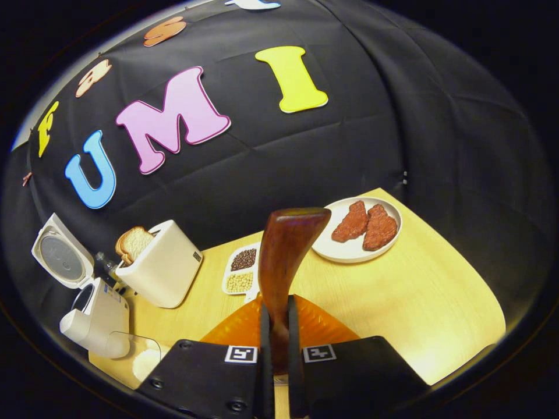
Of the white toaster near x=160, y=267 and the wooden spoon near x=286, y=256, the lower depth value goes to the wooden spoon.
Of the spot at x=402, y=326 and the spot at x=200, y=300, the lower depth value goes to the spot at x=402, y=326.
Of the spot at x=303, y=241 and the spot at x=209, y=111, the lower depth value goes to the spot at x=303, y=241.
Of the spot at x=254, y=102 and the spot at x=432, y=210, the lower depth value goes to the spot at x=254, y=102.
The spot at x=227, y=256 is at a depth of 45 centimetres.
